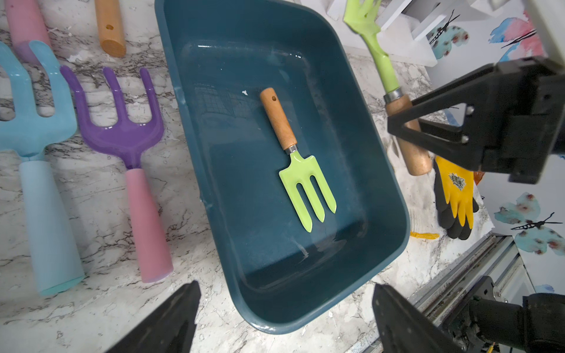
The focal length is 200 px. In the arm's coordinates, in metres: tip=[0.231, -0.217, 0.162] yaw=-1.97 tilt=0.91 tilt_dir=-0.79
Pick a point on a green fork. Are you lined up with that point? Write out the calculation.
Green fork: pixel (302, 171)
Where the gripper would land if lowered vertically: (227, 272)
Offset right in the picture: about 0.095 m
Offset up in the picture: about 0.126 m
Picture right, in the arm's axes = (cos(yaw), sin(yaw)) = (cos(-1.97), sin(-1.97)) = (-0.389, -0.921)
Picture up, in the arm's axes = (-sin(yaw), cos(yaw)) = (0.921, -0.389)
Move = offset right * picture right + offset up * picture up = 0.095 * (-0.389, -0.921) + 0.126 * (0.921, -0.389) = (0.079, -0.137) m
New position = tip + move = (0.231, -0.217) + (0.079, -0.137) = (0.310, -0.354) m
Distance to move = sqrt(0.079^2 + (-0.137)^2) = 0.158 m
Lined up (within 0.02 m)? 0.158 >= 0.02, so no
